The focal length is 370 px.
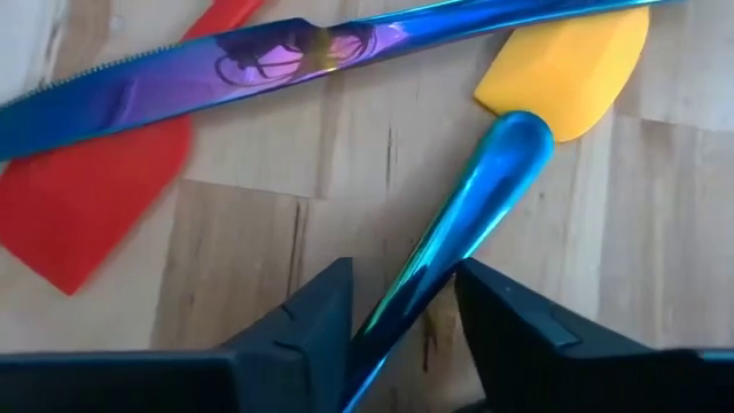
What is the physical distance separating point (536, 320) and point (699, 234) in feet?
0.265

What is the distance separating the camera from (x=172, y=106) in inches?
3.80

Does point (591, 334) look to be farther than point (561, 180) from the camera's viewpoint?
No

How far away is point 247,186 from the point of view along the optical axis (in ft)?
0.329

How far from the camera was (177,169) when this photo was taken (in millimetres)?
99

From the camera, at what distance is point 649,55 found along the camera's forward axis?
0.367 ft

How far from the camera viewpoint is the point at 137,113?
9.6 centimetres

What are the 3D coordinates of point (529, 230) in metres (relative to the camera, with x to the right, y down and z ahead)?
(0.043, 0.006, 0.103)

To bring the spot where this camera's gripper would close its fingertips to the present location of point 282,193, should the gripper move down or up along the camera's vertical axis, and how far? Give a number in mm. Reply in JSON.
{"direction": "up", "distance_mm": 22}

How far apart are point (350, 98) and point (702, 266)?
0.115m

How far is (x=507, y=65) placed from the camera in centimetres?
10.2

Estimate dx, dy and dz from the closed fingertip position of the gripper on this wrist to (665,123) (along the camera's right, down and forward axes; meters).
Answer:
(0.077, -0.044, 0.002)

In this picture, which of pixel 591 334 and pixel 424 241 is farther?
pixel 424 241

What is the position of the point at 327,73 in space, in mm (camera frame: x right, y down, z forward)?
(-13, -36, 101)

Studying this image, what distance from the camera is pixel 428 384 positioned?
101mm

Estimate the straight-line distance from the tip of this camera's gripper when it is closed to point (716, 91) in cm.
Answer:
10.9

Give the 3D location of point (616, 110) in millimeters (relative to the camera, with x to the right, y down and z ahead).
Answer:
(71, -28, 109)

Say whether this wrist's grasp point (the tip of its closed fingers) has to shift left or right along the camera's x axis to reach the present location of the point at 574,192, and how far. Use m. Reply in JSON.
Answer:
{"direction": "right", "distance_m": 0.046}

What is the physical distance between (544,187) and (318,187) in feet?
0.204

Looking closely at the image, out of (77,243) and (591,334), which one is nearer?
(591,334)

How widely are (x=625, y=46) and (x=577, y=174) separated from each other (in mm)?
40

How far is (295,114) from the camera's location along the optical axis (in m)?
0.102

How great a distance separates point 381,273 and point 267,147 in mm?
46

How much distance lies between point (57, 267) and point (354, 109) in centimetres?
8.7

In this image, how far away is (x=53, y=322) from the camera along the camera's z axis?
9.4 centimetres
